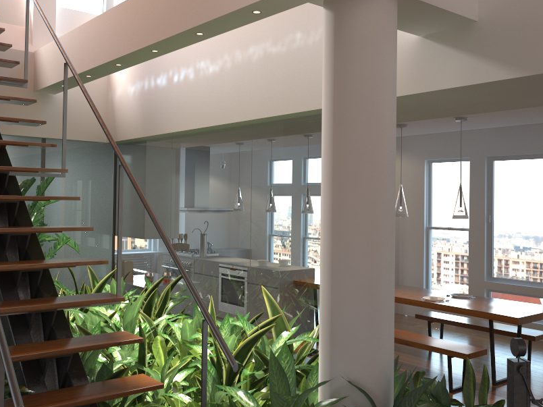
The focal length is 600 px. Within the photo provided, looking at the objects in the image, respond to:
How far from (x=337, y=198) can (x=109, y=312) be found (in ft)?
7.45

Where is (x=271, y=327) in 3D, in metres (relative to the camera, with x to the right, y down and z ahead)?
(0.00, 0.68, 3.30)

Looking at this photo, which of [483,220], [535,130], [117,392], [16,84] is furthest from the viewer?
[483,220]

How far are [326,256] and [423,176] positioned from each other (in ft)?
21.7

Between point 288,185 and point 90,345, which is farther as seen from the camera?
point 288,185

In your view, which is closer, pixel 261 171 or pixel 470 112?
pixel 470 112

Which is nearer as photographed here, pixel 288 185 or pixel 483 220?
pixel 288 185

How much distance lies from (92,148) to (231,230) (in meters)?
2.29

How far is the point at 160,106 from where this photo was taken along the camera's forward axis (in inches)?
212

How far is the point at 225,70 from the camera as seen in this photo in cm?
460

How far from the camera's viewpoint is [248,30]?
14.4 ft

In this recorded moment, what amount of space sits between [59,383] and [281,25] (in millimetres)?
2664

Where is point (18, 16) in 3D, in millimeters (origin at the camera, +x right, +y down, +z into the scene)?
(-2501, -1850, 5840)

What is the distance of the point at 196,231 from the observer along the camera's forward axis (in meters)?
5.16

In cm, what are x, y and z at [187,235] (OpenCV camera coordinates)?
(-74, 28, 527)

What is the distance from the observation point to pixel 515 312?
5.47 m

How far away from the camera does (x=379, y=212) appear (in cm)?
252

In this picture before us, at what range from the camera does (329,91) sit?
8.48 feet

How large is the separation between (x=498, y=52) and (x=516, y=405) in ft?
6.27

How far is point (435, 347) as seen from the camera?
5466 millimetres

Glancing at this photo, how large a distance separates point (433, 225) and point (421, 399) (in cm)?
608

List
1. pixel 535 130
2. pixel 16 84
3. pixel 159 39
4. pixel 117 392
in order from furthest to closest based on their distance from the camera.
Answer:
pixel 535 130
pixel 16 84
pixel 159 39
pixel 117 392

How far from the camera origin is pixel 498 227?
805 centimetres
